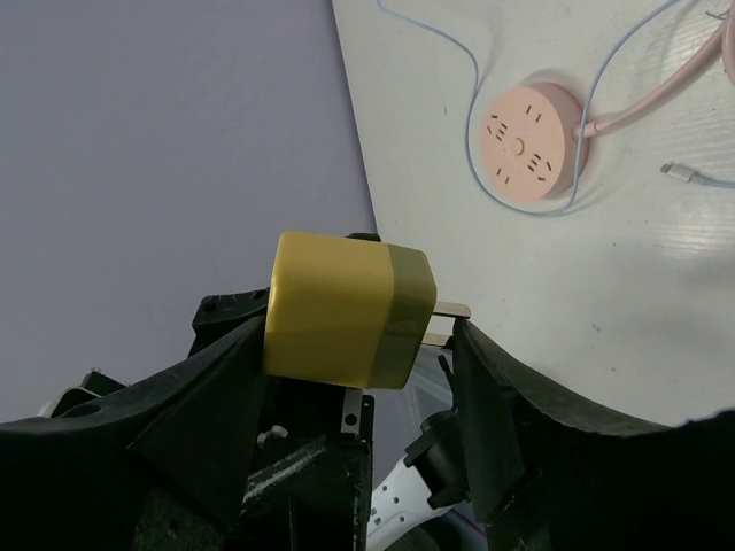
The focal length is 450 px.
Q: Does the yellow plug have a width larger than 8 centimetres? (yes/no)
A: no
